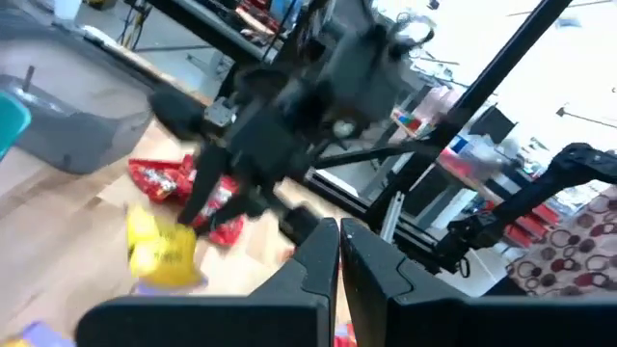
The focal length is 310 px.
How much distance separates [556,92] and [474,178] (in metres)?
2.409

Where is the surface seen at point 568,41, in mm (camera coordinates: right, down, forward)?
(2767, -1450, 3330)

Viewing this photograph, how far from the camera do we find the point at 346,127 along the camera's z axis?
0.258 metres

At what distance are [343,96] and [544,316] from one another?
206 mm

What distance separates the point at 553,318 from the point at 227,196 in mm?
438

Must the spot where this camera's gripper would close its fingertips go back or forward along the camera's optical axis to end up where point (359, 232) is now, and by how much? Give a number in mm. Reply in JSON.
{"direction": "back", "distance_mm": 19}

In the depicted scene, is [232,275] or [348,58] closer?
[348,58]

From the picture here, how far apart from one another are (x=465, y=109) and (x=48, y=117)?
0.653 m

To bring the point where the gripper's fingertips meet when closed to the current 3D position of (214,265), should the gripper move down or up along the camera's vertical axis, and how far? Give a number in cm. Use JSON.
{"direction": "down", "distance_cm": 8.1}

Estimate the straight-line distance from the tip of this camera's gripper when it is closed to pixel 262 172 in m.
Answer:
0.157

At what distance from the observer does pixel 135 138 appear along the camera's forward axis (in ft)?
1.318

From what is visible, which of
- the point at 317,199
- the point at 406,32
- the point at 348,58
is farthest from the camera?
the point at 317,199

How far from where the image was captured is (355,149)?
2.218 feet

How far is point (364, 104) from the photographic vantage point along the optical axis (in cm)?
23.2

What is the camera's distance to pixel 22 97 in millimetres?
305

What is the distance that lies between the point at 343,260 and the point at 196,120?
0.208m

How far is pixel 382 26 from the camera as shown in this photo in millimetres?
235

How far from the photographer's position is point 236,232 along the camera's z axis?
0.403 meters

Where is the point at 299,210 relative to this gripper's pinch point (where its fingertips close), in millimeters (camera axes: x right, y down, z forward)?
(-20, 10, 154)

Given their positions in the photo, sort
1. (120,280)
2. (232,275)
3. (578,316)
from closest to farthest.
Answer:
1. (578,316)
2. (120,280)
3. (232,275)

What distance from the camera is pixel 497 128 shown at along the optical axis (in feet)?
10.999

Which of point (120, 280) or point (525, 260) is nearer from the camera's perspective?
point (120, 280)

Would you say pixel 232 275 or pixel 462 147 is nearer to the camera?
pixel 232 275

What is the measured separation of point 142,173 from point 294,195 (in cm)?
29.8

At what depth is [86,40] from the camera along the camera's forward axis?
1.953 feet

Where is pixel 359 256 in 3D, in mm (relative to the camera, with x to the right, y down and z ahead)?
(12, 20, 78)

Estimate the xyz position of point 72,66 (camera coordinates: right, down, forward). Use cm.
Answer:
(-33.5, -15.4, 43.4)
